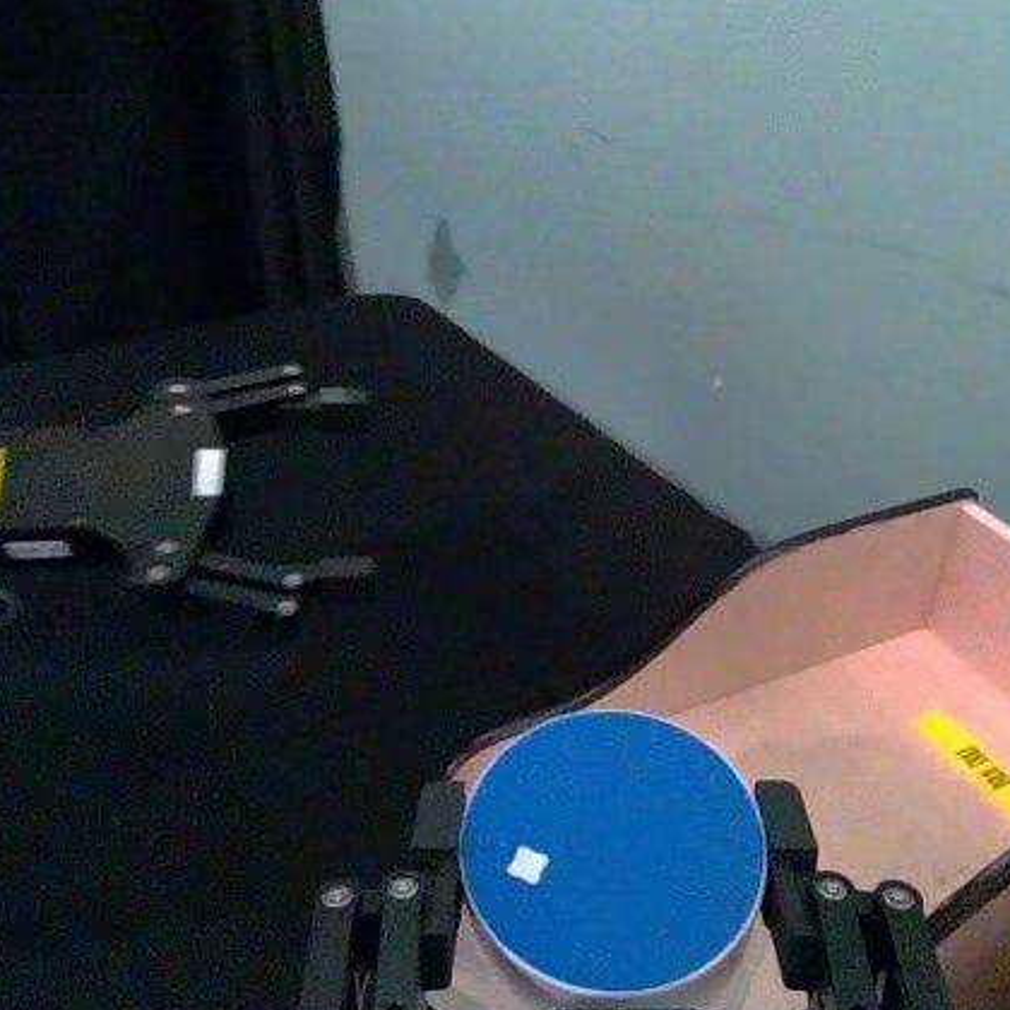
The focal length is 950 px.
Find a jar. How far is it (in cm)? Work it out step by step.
Pixel: (614, 850)
Edge pixels: (460, 854), (765, 854)
Size in the image = 765 − 460 = 305 px
True size ≈ 4.6 cm
Depth = focal length × true size ÷ size in the image = 950 × 4.6 ÷ 305 = 14.3 cm
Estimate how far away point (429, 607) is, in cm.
48.0
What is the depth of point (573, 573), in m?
0.505
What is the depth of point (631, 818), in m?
0.146
